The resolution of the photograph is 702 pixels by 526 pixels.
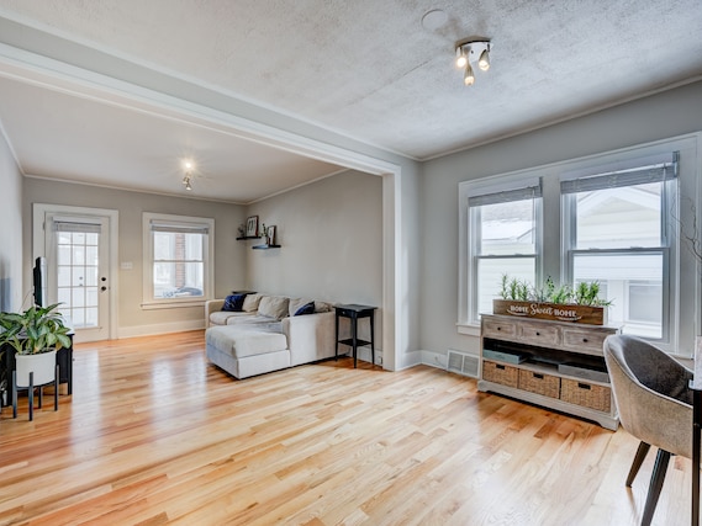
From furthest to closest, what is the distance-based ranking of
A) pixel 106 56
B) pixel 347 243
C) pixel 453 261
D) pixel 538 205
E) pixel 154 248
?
pixel 154 248 > pixel 347 243 > pixel 453 261 > pixel 538 205 > pixel 106 56

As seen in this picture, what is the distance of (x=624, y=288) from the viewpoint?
301cm

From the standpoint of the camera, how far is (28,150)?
3.91 meters

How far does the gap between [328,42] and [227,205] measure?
548 cm

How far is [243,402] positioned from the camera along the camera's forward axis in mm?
3162

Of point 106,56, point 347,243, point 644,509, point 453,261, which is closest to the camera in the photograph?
point 644,509

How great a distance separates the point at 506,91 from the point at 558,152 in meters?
0.94

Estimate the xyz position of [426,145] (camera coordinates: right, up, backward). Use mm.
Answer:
(810, 1274, -3925)

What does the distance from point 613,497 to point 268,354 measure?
3.07 m

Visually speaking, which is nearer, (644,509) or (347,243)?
(644,509)

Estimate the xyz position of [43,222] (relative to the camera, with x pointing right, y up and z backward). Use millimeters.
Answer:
(-4598, 608, -5118)

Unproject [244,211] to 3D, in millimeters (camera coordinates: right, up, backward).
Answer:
(-2191, 1064, -7230)

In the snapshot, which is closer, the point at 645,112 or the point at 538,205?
the point at 645,112

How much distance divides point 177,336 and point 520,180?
5586 mm

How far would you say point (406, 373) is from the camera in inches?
157

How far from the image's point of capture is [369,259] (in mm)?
4599

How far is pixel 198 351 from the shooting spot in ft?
16.3

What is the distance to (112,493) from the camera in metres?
1.89

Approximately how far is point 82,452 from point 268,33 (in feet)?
9.49

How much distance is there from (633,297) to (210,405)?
3.62 meters

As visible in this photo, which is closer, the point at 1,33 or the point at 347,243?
the point at 1,33

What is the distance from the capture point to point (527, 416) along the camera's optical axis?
293cm

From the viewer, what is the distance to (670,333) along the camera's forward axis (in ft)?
8.96
